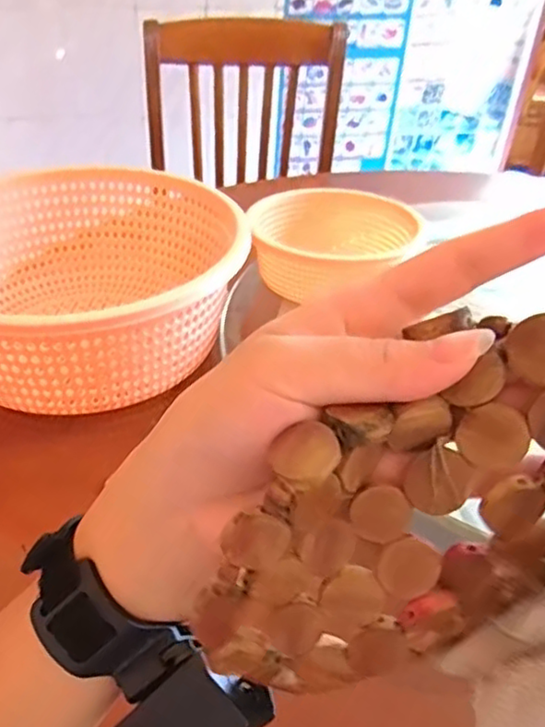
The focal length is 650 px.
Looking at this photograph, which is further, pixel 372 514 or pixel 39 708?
pixel 39 708

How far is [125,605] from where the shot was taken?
22.0 cm

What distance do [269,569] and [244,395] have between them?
0.160 feet

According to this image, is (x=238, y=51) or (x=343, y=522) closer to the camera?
(x=343, y=522)

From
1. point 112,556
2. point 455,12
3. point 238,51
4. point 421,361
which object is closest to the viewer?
point 421,361

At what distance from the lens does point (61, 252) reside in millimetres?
739

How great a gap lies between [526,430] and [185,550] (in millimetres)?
108

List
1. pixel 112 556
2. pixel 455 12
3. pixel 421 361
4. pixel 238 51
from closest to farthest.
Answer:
1. pixel 421 361
2. pixel 112 556
3. pixel 238 51
4. pixel 455 12

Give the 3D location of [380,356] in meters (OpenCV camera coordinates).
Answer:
(0.028, -0.001, 0.177)

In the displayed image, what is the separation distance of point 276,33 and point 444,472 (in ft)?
4.550

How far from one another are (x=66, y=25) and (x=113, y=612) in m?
2.201

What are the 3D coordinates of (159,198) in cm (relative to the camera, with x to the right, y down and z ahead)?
(-12.6, -17.5, 73.6)

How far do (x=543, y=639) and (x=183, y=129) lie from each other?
142.4 cm

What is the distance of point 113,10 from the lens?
2.044 metres

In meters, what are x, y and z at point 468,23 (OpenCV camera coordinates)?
(0.582, -1.006, 2.202)

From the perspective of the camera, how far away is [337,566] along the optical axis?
0.189 m

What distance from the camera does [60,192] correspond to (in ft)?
2.339

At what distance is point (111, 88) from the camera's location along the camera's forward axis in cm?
214.9

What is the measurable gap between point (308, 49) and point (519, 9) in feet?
3.625

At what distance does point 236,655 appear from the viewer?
0.183 metres

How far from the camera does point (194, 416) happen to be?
0.608 ft

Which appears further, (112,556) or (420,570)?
(112,556)

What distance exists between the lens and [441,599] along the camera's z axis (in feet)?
0.614
